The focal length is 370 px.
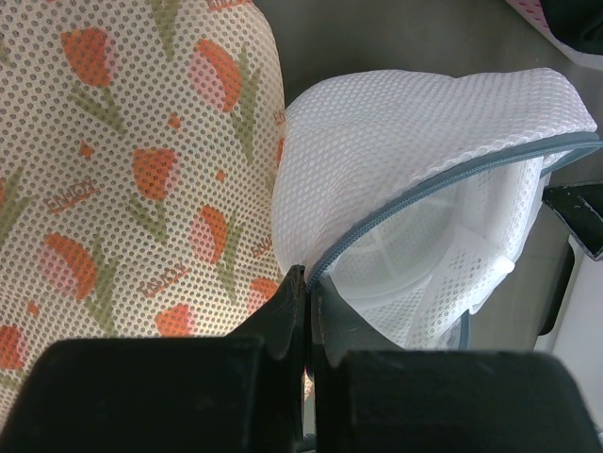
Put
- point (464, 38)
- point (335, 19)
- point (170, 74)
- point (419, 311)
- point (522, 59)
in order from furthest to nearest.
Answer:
point (522, 59) → point (464, 38) → point (335, 19) → point (419, 311) → point (170, 74)

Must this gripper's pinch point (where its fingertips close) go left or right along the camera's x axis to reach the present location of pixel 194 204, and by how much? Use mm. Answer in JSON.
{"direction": "left", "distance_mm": 53}

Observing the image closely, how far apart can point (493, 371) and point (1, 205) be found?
0.182 meters

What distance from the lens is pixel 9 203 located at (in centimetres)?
14.8

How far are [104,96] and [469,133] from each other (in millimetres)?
144

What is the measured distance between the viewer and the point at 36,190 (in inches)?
5.88

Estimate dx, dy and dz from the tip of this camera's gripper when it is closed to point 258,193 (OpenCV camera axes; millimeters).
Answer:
(-26, -36, 41)

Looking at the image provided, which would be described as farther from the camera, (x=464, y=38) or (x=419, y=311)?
(x=464, y=38)

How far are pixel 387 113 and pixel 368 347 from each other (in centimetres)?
13.9

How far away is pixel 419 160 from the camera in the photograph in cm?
12.8

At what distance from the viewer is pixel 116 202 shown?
0.158m

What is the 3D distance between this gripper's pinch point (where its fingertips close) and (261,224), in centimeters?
5.8

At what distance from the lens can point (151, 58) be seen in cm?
15.0

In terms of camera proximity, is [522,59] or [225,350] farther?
[522,59]

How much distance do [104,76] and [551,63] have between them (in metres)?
0.341

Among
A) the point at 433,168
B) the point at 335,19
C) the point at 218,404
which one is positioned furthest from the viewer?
the point at 335,19

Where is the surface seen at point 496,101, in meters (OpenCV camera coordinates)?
(0.075, -0.050, 0.145)

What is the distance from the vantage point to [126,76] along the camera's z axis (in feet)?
0.487

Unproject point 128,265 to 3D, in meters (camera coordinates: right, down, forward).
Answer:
(-0.080, 0.017, 0.165)

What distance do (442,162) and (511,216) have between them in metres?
0.077

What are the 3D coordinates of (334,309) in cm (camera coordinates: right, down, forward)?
(0.8, 2.2, 9.8)

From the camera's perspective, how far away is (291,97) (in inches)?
8.89

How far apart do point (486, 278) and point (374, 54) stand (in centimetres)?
15.8

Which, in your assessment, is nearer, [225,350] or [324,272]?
[225,350]

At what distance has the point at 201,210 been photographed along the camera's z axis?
173 millimetres

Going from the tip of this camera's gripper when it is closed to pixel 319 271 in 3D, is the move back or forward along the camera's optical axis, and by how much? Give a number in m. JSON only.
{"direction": "back", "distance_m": 0.026}

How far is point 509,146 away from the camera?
0.125m
